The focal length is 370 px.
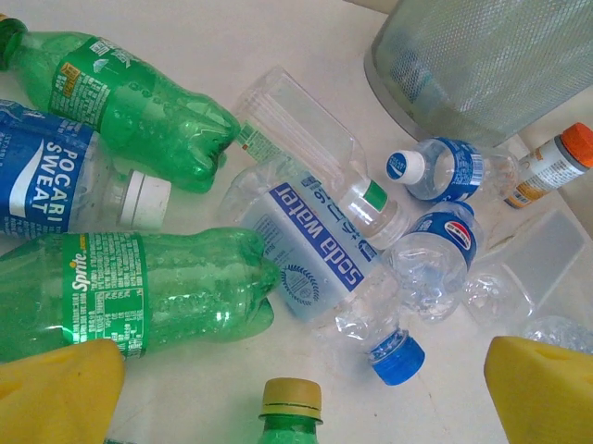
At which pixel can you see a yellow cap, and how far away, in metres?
(290, 402), 0.173 metres

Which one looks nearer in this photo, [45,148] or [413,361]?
[45,148]

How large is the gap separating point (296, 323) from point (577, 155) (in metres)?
0.375

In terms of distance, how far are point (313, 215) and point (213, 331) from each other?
8.8cm

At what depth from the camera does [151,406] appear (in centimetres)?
18.3

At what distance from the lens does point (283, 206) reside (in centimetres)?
21.4

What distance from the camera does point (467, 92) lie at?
1.254ft

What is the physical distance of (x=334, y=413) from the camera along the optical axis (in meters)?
0.225

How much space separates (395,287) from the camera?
22.7 cm

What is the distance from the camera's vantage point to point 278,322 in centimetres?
23.8

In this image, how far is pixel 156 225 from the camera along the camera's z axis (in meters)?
0.196

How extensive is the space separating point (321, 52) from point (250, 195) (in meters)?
0.293

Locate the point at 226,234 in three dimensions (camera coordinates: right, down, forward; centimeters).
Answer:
(-3.7, 0.7, 19.2)

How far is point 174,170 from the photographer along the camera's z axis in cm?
22.0

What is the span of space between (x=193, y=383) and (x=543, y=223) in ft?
1.197

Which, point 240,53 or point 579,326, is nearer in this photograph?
point 240,53

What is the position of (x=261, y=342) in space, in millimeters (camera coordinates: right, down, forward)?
(-22, 75, 226)

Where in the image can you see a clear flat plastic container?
[547, 254]

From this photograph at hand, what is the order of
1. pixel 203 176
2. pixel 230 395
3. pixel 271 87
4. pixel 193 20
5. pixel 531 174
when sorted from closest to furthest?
pixel 230 395, pixel 203 176, pixel 271 87, pixel 193 20, pixel 531 174
